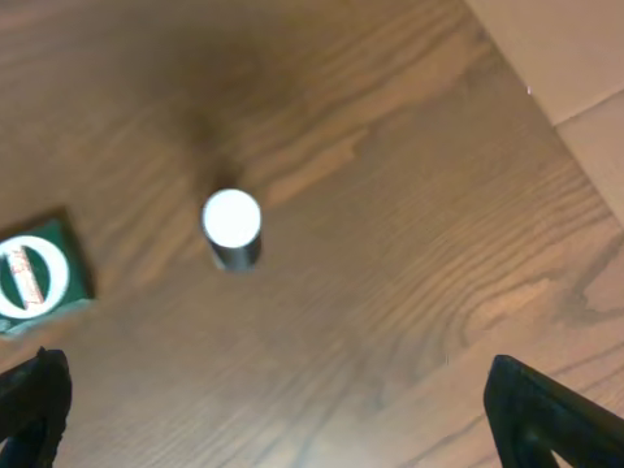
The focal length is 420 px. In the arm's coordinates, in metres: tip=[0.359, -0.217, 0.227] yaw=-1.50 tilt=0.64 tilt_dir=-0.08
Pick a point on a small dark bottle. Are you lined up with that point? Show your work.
Small dark bottle: at (232, 228)
Going straight down, the gripper lands at: (245, 338)
Error right in the picture ≈ -0.012 m
Error up in the picture ≈ 0.064 m
Picture right, in the arm's axes = (cos(yaw), sin(yaw)) = (cos(-1.50), sin(-1.50)) = (0.071, -0.997)
Picture up, in the arm's axes = (-sin(yaw), cos(yaw)) = (0.997, 0.071)
Move = error right × picture right + error up × picture up = -0.012 × (0.071, -0.997) + 0.064 × (0.997, 0.071) = (0.063, 0.017) m
Target = tip + move = (0.359, -0.217) + (0.063, 0.017) = (0.422, -0.200) m
Length of the move = √(0.063² + 0.017²) = 0.065 m
Lined up (within 0.02 m)? 0.065 ≥ 0.02, so no
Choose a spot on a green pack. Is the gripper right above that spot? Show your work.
Green pack: at (29, 276)
Going straight down, the gripper lands at: (245, 338)
Error right in the picture ≈ -0.149 m
Error up in the picture ≈ 0.043 m
Picture right, in the arm's axes = (cos(yaw), sin(yaw)) = (cos(-1.50), sin(-1.50)) = (0.071, -0.997)
Picture up, in the arm's axes = (-sin(yaw), cos(yaw)) = (0.997, 0.071)
Move = error right × picture right + error up × picture up = -0.149 × (0.071, -0.997) + 0.043 × (0.997, 0.071) = (0.032, 0.152) m
Target = tip + move = (0.359, -0.217) + (0.032, 0.152) = (0.391, -0.065) m
Length of the move = √(0.032² + 0.152²) = 0.155 m
Lined up (within 0.02 m)? 0.155 ≥ 0.02, so no
